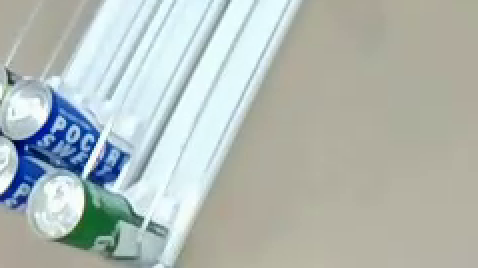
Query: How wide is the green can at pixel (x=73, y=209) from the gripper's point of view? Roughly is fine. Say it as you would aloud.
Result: Forty-seven millimetres.
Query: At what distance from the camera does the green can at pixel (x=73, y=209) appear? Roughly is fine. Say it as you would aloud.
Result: Five hundred three millimetres.
